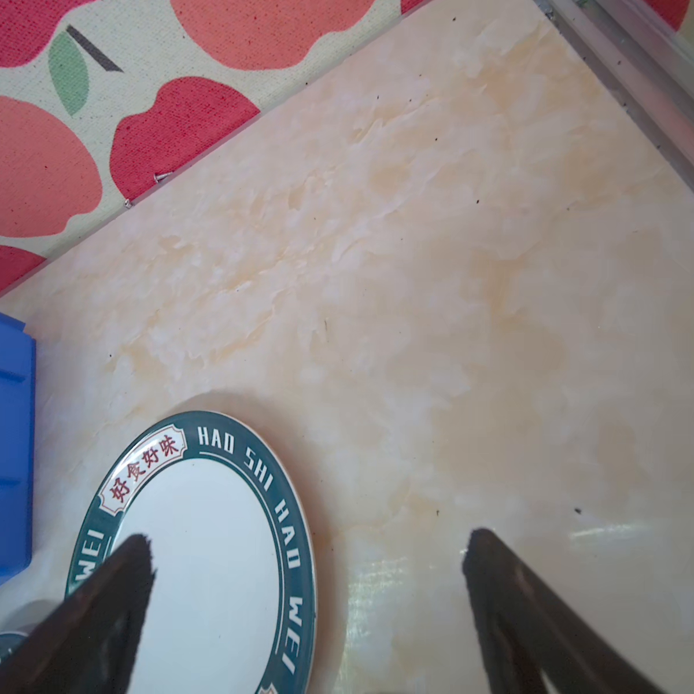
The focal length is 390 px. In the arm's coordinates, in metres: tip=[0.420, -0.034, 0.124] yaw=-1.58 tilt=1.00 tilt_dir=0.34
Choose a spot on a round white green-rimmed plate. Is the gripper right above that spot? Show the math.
Round white green-rimmed plate: pixel (216, 541)
Where the gripper would land: (413, 541)
Error right in the picture ≈ -0.119 m
Error up in the picture ≈ 0.000 m
Picture right, in the arm's axes = (cos(yaw), sin(yaw)) = (cos(-1.58), sin(-1.58)) = (-0.009, -1.000)
Picture up, in the arm's axes = (-sin(yaw), cos(yaw)) = (1.000, -0.009)
Move = error right · picture right + error up · picture up = -0.119 · (-0.009, -1.000) + 0.000 · (1.000, -0.009) = (0.001, 0.119) m
New position = tip + move = (0.420, -0.034) + (0.001, 0.119) = (0.421, 0.085) m
Distance to move = √(0.001² + 0.119²) = 0.119 m
Lined up (within 0.02 m)? 0.119 ≥ 0.02, so no
